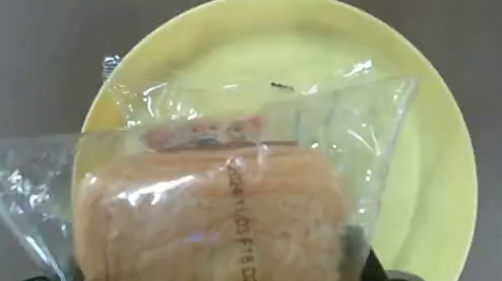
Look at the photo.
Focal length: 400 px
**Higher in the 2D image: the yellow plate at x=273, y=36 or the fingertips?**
the yellow plate at x=273, y=36

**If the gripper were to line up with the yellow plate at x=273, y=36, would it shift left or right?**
right

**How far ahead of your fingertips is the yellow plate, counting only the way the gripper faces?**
42 mm

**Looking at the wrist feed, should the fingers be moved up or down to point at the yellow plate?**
up

